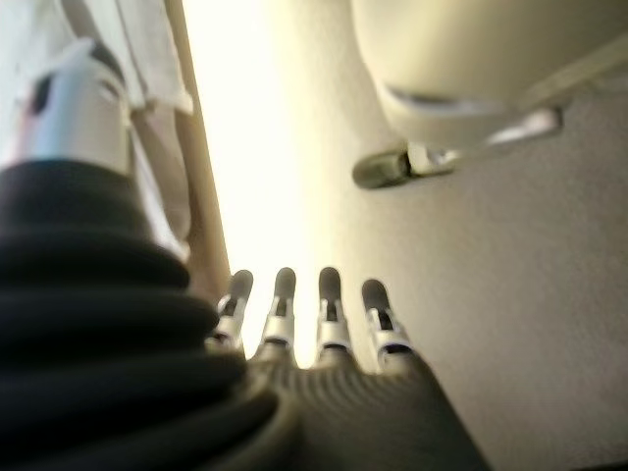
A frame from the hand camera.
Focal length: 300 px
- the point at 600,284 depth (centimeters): 54.7
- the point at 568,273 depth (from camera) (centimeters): 55.3
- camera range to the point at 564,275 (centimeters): 55.4
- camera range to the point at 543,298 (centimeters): 55.5
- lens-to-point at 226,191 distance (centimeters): 62.9
